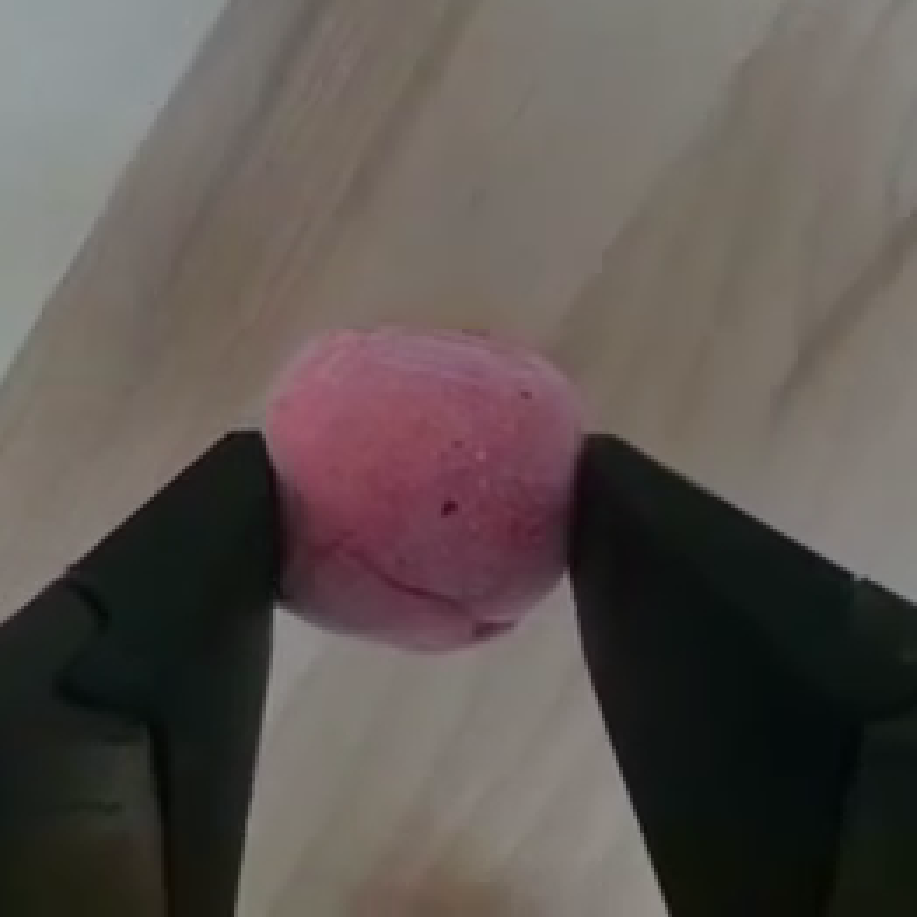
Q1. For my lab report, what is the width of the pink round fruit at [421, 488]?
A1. About 1.0 inches

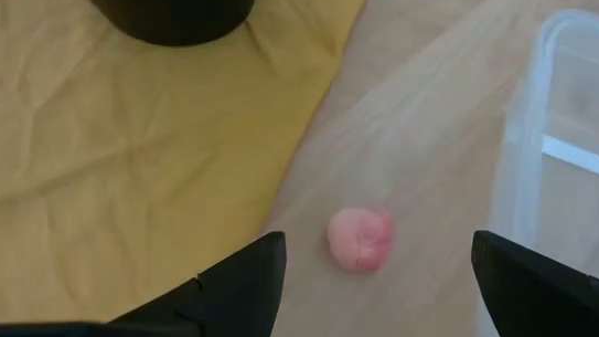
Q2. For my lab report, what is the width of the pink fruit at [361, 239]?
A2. About 1.1 inches

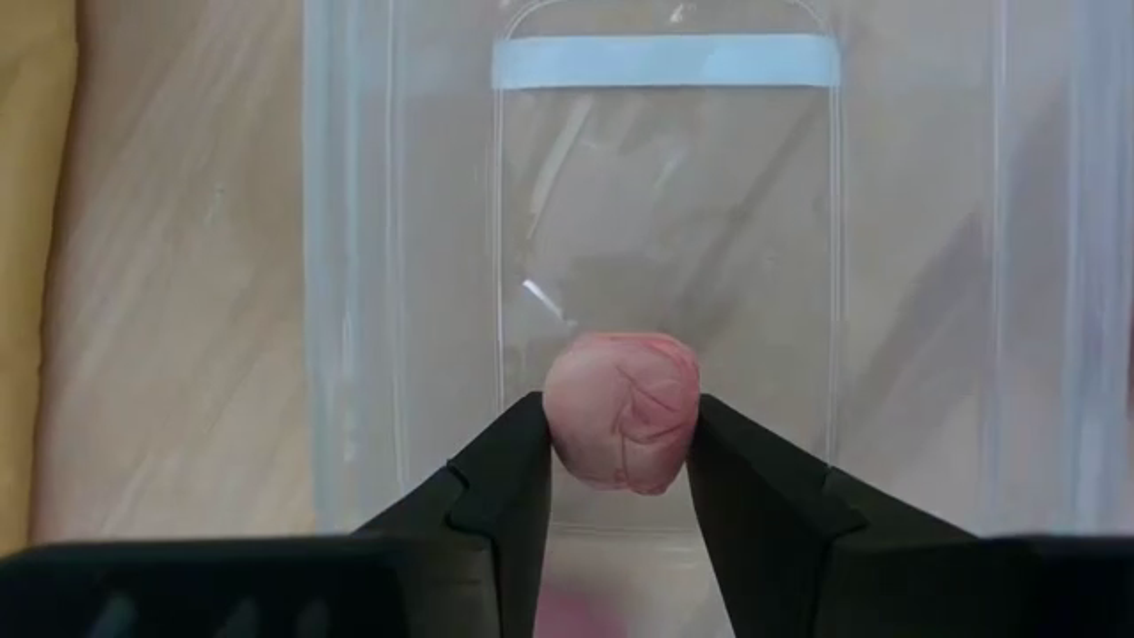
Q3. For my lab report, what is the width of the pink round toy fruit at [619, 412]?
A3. About 1.0 inches

